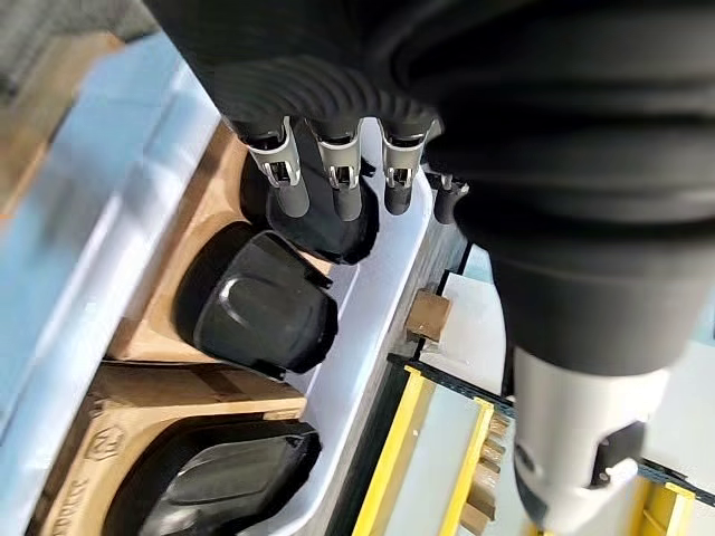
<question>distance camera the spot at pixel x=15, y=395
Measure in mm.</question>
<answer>About 160 millimetres.</answer>
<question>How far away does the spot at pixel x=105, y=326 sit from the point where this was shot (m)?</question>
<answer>About 0.172 metres.</answer>
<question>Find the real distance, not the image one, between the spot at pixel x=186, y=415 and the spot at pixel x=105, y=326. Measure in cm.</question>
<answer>About 19.1 centimetres.</answer>
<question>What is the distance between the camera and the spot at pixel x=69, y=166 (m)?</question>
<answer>About 0.255 metres.</answer>
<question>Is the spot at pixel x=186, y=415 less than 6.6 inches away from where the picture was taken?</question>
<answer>No.</answer>
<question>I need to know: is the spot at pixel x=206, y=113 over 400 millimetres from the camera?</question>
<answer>No.</answer>
